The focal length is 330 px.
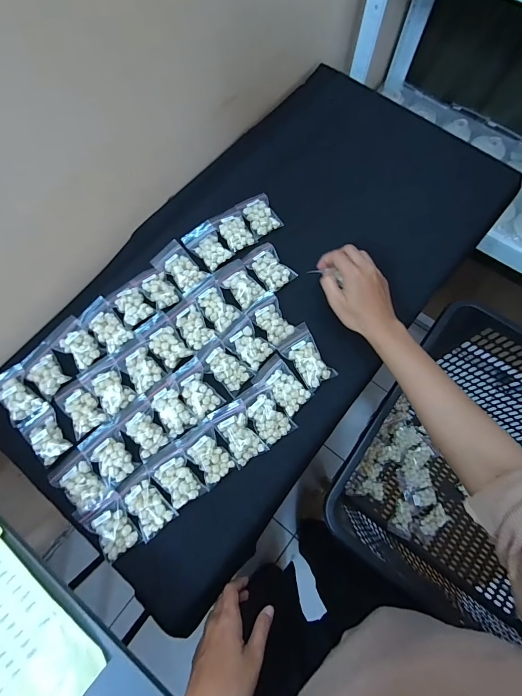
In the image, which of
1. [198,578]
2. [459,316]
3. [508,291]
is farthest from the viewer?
[508,291]

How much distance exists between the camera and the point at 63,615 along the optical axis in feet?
1.005

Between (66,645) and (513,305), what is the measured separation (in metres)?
1.550

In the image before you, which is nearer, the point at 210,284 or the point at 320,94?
the point at 210,284

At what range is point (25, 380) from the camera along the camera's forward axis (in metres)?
0.434

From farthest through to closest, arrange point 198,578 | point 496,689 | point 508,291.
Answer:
point 508,291 → point 198,578 → point 496,689

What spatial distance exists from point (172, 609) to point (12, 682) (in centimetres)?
14.4

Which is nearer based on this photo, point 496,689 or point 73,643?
point 496,689

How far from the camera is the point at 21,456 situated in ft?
1.455

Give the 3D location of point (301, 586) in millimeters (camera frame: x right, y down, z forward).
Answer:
(123, 731, 1021)

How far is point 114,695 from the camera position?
0.292m

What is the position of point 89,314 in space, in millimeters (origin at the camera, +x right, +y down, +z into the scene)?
(-239, -47, 460)

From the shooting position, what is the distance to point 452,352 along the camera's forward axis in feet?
2.124

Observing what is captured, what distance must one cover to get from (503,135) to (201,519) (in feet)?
3.599

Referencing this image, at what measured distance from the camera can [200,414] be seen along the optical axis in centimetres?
41.6

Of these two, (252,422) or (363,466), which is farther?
(363,466)

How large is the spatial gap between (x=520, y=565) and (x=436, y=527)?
20.93 inches

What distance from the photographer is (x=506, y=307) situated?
4.182 feet

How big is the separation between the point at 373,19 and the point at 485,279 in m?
0.998

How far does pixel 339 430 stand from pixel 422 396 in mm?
814

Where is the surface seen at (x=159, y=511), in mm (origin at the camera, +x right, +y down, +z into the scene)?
(-117, 187, 381)

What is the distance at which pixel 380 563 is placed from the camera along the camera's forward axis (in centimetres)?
44.5

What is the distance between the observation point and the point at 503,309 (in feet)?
4.194
